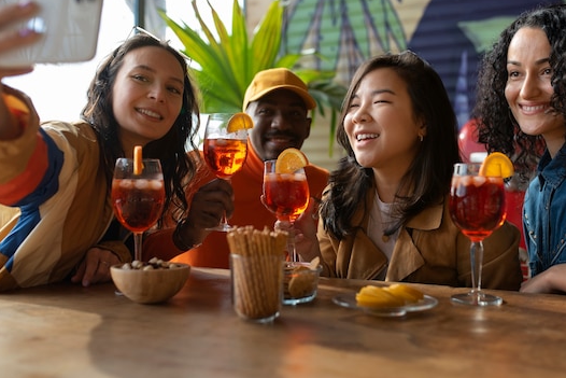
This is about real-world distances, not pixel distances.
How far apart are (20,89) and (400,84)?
1.30 metres

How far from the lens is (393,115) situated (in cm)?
211

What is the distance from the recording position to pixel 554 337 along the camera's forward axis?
3.54ft

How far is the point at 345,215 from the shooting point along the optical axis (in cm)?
217

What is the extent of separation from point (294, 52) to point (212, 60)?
120cm

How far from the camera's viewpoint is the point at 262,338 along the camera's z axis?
106cm

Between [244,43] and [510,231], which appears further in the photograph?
[244,43]

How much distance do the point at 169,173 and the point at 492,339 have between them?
1481 mm

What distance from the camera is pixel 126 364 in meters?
0.91

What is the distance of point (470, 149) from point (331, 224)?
203 cm

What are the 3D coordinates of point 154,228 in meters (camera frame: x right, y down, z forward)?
(-0.49, 0.15, 2.27)

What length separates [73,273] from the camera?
5.83ft

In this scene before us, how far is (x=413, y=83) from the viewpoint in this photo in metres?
2.18

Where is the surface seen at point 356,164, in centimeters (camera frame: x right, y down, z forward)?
(29, -10, 234)

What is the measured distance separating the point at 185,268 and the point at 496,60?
1.44 metres

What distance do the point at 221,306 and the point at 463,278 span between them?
36.2 inches

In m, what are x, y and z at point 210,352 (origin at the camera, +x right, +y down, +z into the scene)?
(-0.12, 0.27, 0.97)

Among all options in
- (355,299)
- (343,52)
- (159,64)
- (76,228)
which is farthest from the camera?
(343,52)

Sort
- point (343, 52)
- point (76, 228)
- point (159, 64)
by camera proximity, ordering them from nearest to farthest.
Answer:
point (76, 228), point (159, 64), point (343, 52)

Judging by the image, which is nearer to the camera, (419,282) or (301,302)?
(301,302)

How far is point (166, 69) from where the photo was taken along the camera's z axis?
6.78 feet

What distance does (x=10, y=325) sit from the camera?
1158 millimetres

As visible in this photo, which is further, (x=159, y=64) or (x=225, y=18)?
(x=225, y=18)
